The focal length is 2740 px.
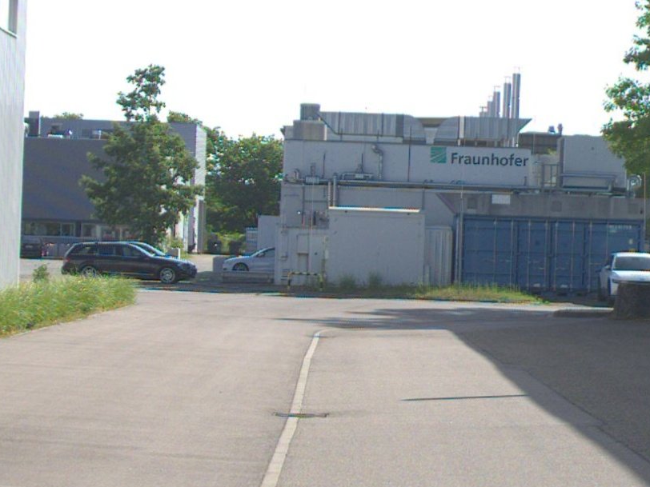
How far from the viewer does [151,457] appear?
19145mm

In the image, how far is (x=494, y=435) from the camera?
21814 mm

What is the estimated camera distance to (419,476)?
1821 centimetres

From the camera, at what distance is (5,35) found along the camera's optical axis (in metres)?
53.3

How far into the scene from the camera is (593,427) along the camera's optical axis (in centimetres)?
2273

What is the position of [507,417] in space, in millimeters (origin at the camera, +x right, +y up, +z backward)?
(1631, -1551, -24477)

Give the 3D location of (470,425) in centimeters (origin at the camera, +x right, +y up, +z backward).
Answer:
(125, -155, -2349)

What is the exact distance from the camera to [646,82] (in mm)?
71110

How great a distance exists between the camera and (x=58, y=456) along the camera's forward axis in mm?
18565

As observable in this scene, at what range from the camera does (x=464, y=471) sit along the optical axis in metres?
18.4

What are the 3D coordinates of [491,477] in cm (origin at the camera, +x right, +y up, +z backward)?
(109, -153, -1800)

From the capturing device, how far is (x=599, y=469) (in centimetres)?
1830
